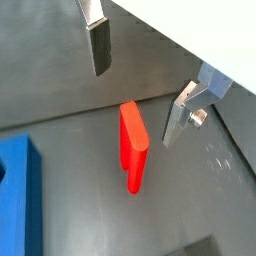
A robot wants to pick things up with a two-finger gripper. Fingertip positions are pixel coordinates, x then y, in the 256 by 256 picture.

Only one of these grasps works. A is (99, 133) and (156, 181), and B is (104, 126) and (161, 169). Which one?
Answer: B

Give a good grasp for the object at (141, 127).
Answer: [[110, 120], [155, 171]]

